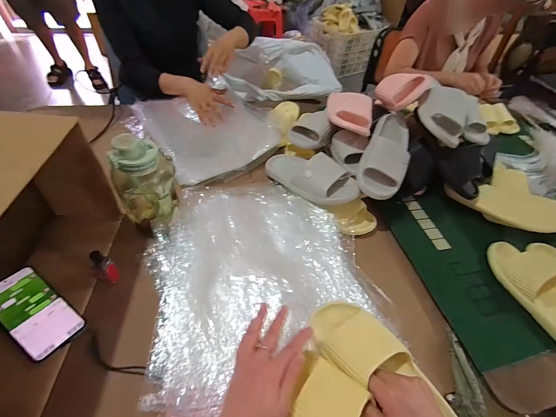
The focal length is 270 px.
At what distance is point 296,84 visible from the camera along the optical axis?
1081 millimetres

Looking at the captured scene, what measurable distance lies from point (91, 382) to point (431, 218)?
2.541 feet

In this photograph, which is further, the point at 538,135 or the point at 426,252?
the point at 538,135

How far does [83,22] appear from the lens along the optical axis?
1.940 metres

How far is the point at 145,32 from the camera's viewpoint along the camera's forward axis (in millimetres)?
857

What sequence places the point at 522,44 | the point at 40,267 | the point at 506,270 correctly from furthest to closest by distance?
the point at 522,44 → the point at 506,270 → the point at 40,267

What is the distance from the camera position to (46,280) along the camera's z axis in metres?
0.457

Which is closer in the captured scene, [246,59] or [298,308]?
[298,308]

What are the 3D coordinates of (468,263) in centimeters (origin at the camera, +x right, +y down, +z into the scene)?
(42.6, 12.3, 59.5)

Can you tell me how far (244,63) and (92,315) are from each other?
102.1cm

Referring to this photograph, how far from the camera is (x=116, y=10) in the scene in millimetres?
824

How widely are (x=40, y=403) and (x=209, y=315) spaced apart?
0.250m

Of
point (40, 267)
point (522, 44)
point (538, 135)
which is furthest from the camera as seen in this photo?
point (522, 44)

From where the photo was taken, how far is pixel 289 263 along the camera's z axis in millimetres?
530

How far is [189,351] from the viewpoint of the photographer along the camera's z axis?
417 millimetres

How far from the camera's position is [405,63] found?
1.123 meters

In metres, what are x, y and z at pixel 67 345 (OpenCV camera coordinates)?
(-0.330, 0.216, 0.419)

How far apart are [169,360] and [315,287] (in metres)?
0.268

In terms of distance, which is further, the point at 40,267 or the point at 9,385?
the point at 40,267

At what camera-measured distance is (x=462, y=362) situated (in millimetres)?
470

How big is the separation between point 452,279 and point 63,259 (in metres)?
0.773

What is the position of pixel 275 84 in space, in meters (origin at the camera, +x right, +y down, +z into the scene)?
(-0.011, -0.513, 1.104)

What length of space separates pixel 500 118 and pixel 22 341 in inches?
60.91
